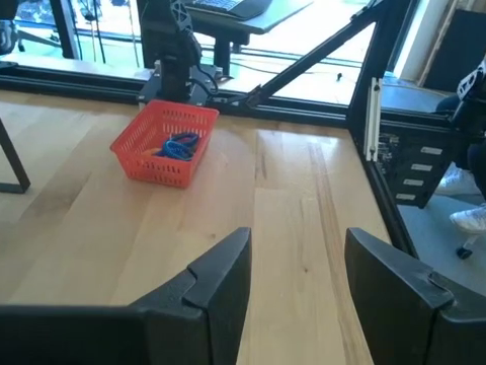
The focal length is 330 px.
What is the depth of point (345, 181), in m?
0.547
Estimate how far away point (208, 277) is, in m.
0.070
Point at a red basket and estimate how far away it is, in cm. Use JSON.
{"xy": [164, 120], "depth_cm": 55.8}
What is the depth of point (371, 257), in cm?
8.4
